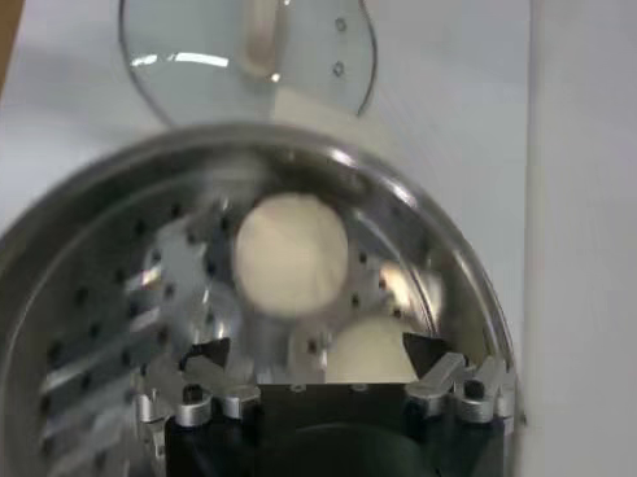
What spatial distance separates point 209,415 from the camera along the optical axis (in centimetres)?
14.3

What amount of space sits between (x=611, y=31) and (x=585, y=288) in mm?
289

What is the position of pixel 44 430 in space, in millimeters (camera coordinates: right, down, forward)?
(-159, 111, 236)

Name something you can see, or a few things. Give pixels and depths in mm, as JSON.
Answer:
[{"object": "pot", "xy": [36, 261], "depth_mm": 219}]

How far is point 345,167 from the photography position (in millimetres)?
247

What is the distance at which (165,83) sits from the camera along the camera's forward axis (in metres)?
0.443

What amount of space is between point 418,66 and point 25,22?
17.12 inches

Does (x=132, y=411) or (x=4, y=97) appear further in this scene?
(x=4, y=97)

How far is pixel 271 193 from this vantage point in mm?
293

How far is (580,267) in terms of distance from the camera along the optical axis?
0.478 m

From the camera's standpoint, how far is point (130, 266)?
26.6cm

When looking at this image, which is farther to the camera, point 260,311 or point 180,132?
point 260,311

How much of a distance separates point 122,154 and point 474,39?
51.7cm

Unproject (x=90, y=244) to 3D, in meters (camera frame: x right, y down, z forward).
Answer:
(-0.142, 0.004, 0.258)

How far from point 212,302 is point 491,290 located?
17.5 centimetres

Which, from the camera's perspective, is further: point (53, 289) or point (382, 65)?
point (382, 65)

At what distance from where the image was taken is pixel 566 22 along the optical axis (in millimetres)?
556

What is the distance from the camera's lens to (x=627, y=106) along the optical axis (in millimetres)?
459
